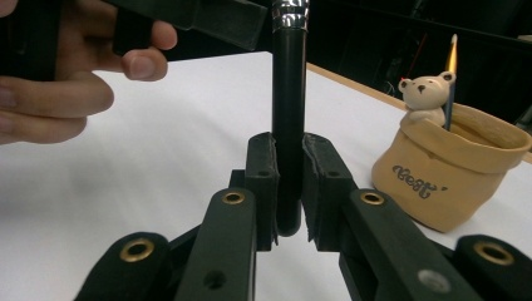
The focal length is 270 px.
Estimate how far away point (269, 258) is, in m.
0.172
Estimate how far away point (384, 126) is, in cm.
35.6
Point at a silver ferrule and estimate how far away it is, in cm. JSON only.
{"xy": [285, 15], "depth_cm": 8.1}
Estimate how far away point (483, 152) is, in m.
0.166
